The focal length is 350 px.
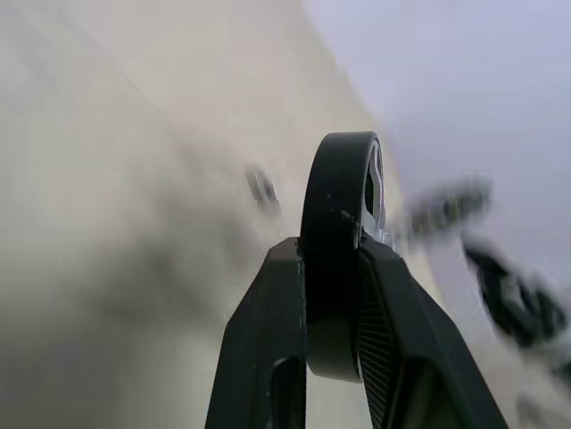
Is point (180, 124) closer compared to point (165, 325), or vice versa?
point (165, 325)

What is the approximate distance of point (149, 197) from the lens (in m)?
0.127

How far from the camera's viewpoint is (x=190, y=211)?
14.3cm

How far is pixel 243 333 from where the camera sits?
63 mm

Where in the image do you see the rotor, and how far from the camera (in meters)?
(340, 232), 0.082 meters

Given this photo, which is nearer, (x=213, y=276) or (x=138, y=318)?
(x=138, y=318)

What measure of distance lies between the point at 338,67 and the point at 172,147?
0.628 meters

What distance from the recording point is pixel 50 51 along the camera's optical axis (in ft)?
0.375

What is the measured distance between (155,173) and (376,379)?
10.6 centimetres

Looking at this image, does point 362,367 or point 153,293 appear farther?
point 153,293

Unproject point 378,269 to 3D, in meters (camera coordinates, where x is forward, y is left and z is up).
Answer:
(0.072, -0.019, -0.011)

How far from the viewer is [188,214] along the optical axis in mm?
141

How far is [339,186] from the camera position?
0.087 meters

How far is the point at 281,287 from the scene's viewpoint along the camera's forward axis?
0.226 ft

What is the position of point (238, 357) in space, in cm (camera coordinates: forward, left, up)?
(6.0, 0.8, -2.4)

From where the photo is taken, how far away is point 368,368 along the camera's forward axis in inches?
2.91
